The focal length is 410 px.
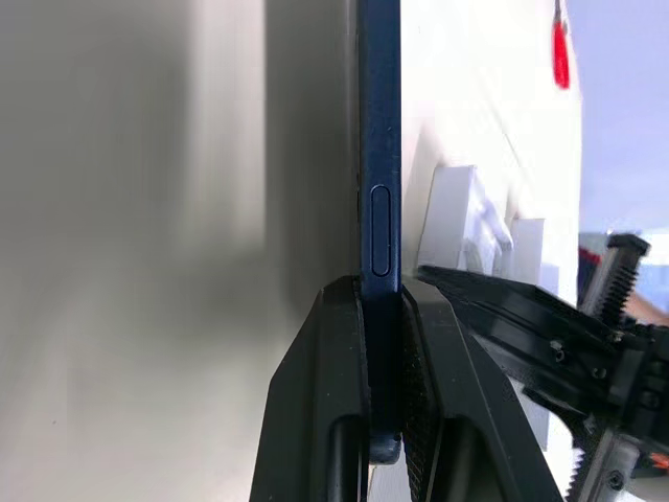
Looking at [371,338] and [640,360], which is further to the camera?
[640,360]

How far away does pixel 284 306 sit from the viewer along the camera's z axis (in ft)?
0.37

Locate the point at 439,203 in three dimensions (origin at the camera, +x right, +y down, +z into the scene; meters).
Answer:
(0.047, -0.022, 0.186)

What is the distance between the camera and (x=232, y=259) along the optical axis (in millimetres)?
99

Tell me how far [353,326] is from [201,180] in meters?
0.05

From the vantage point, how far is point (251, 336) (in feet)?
0.34

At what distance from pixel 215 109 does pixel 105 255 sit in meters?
0.04

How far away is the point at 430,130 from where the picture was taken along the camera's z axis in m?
0.19

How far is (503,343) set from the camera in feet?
0.42

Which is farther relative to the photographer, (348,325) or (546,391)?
(546,391)

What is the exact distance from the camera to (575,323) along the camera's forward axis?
136 mm

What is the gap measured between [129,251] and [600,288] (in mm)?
166

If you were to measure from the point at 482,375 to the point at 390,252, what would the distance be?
3.0 centimetres

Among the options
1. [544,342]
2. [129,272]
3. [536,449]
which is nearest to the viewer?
[536,449]

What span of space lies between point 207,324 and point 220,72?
60 millimetres

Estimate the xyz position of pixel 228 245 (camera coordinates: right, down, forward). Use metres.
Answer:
(-0.025, -0.002, 0.098)

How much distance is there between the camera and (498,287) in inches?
5.08

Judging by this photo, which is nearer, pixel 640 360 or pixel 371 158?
pixel 371 158

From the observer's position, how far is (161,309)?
8.7cm

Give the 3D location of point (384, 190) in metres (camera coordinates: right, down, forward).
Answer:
(0.010, -0.013, 0.086)

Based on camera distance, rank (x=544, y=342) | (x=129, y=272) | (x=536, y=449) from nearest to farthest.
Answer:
(x=536, y=449) → (x=129, y=272) → (x=544, y=342)

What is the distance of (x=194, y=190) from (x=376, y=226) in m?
0.04

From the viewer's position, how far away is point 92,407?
0.256 ft
